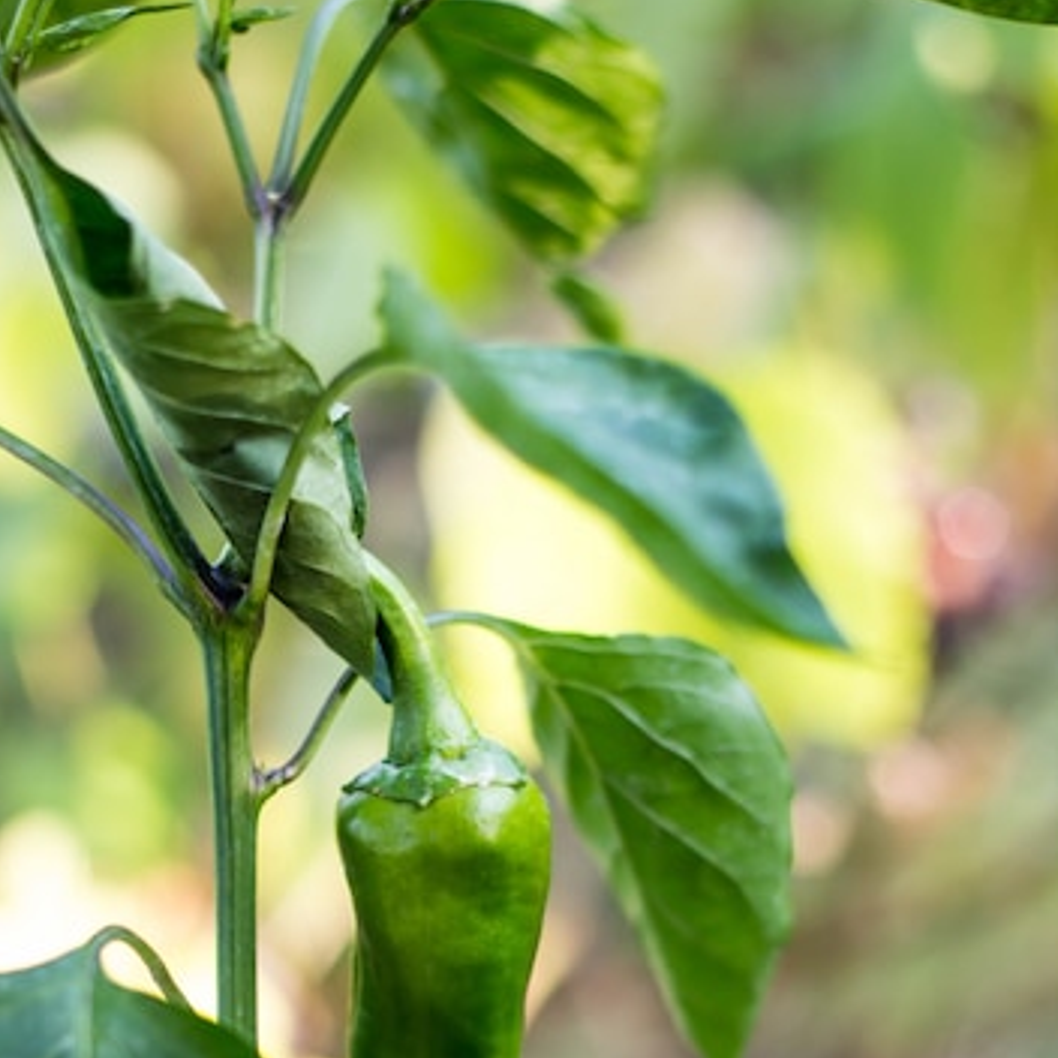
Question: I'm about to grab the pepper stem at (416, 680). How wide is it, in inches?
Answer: 0.3

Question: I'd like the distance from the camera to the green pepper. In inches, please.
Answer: 19.0

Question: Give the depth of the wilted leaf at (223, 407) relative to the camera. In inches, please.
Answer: 16.4

